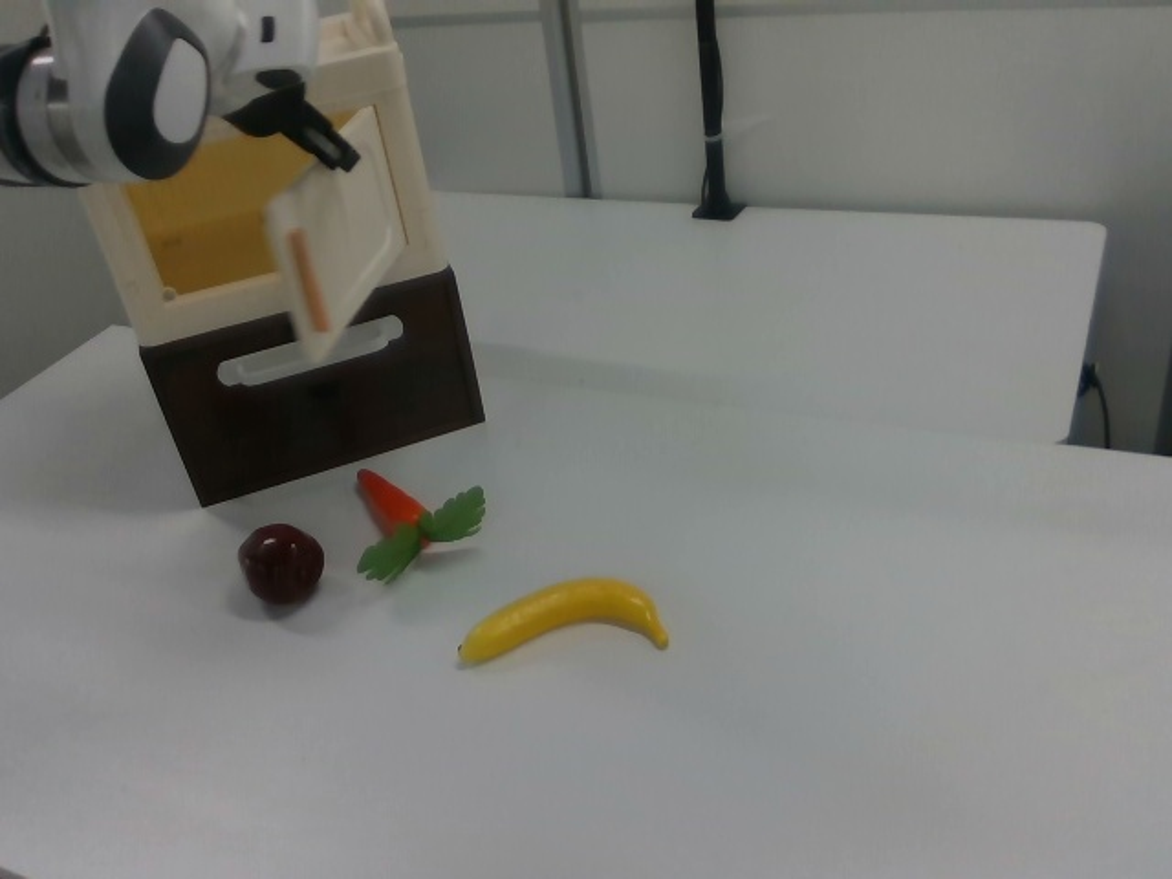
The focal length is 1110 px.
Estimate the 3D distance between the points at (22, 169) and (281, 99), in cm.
20.8
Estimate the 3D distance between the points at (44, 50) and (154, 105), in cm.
10.1
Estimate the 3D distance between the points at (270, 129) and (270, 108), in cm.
2.2
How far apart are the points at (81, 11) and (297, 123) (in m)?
0.223
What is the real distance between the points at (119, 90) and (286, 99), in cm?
18.9
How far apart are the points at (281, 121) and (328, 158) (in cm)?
5.2
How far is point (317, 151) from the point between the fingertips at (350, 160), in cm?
6.4
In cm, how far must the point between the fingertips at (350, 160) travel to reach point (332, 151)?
10.8
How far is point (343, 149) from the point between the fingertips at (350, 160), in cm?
10.8
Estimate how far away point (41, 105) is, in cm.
74.8
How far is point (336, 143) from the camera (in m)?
0.954
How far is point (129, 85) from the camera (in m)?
0.738
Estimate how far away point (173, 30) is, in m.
0.762
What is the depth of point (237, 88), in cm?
84.9
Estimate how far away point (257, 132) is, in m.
0.922
